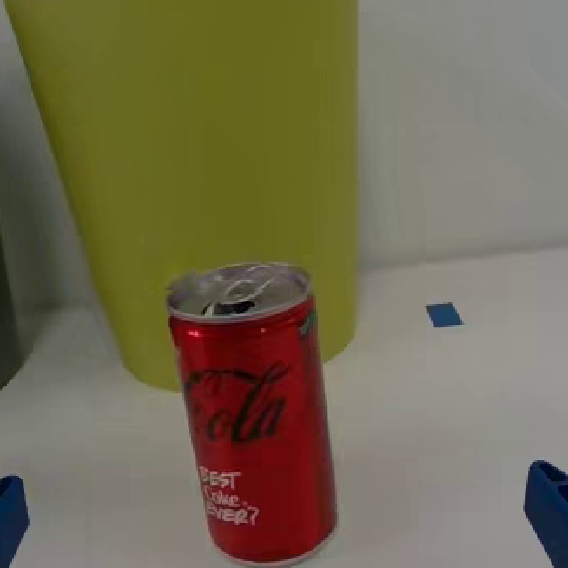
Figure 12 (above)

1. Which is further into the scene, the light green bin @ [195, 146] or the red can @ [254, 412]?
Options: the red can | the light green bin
the light green bin
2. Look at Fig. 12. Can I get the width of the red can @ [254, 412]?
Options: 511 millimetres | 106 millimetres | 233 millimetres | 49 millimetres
49 millimetres
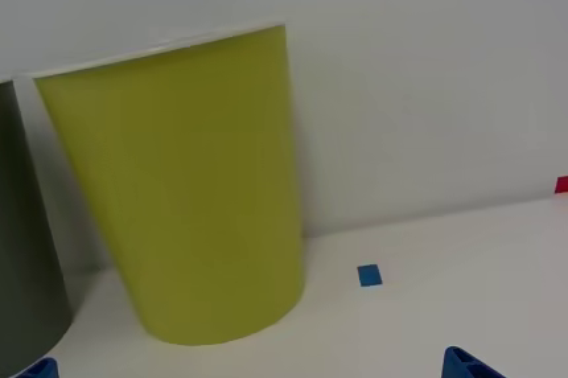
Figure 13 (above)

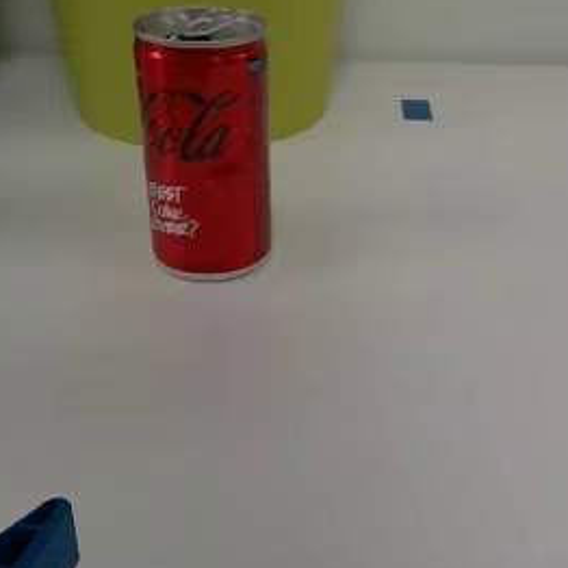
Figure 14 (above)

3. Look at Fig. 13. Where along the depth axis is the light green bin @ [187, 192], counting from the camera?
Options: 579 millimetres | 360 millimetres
360 millimetres
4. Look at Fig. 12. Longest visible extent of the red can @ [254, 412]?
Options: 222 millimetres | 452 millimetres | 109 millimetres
109 millimetres
